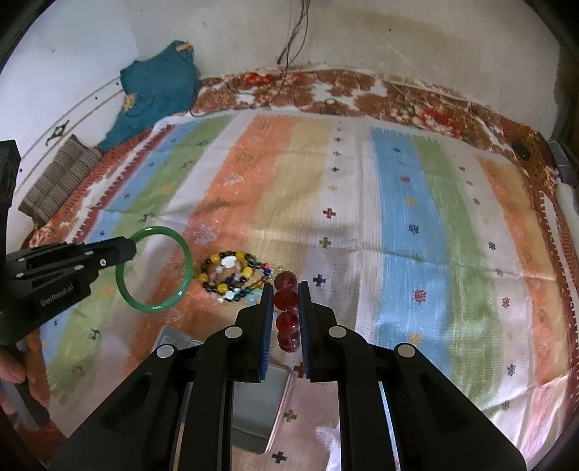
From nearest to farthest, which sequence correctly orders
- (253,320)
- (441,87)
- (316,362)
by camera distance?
(316,362) < (253,320) < (441,87)

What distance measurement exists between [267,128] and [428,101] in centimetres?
56.8

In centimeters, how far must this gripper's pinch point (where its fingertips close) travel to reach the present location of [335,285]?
16.2

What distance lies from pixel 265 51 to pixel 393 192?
79.3 cm

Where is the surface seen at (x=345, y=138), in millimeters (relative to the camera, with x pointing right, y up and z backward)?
(132, 232, -478)

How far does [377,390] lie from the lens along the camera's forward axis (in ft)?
0.152

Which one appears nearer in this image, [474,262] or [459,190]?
[474,262]

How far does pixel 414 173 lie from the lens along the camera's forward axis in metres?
0.400

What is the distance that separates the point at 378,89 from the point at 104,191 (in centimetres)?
92.0

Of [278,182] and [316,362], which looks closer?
[316,362]

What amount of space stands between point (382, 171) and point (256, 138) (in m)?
0.297

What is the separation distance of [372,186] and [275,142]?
9.57 inches

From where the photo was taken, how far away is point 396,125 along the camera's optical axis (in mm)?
524

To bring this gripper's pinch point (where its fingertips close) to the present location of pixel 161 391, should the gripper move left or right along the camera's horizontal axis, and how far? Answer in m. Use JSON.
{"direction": "left", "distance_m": 0.036}

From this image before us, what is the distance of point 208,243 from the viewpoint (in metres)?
0.333

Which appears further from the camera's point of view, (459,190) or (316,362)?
(459,190)

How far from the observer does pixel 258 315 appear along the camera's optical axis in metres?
0.089

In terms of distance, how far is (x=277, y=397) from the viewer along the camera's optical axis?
200 mm

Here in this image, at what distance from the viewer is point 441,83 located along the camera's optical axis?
0.555m

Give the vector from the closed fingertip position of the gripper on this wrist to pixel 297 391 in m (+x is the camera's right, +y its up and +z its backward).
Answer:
(0.008, -0.136, -0.077)

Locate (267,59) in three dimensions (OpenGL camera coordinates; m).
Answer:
(-0.090, 0.731, -0.703)

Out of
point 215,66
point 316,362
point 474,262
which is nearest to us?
point 316,362

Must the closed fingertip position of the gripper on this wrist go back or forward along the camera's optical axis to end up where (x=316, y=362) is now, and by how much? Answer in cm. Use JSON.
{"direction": "back", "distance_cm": 6.4}

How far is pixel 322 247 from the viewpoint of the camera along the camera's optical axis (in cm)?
31.0

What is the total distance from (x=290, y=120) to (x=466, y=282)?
544 millimetres

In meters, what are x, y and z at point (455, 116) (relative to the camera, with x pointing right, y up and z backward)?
(0.564, 0.407, -0.510)

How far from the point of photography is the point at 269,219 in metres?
0.348
